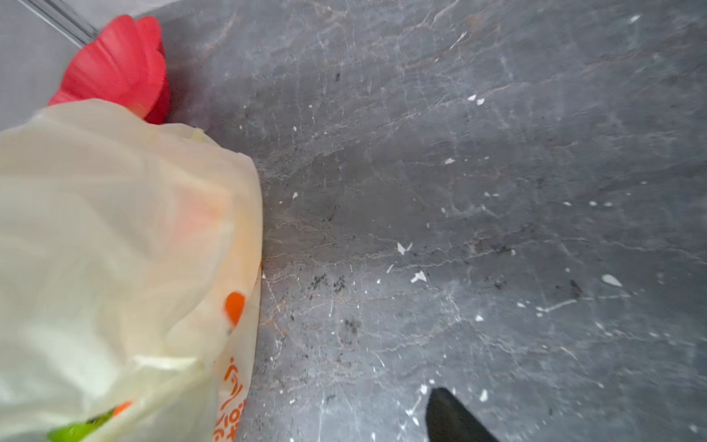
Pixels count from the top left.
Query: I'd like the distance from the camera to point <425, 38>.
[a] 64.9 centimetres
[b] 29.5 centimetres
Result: b
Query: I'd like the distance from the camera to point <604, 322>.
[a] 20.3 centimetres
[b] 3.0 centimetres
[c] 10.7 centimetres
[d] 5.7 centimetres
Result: a
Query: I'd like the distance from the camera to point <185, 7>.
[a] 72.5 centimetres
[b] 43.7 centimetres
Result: b
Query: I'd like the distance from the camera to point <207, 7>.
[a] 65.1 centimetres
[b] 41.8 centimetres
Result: b
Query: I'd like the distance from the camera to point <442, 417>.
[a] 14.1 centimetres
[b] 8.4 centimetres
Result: b
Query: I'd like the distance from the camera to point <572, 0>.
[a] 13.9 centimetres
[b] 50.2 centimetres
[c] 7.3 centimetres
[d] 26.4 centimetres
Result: d
